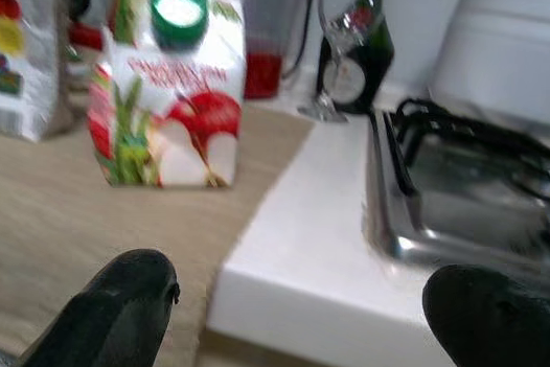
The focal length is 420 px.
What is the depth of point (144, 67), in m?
0.20
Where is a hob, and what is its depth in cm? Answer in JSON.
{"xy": [504, 174], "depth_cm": 35.2}
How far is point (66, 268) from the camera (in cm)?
17.2
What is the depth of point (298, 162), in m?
0.32
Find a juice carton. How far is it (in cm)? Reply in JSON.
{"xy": [175, 112], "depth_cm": 21.2}
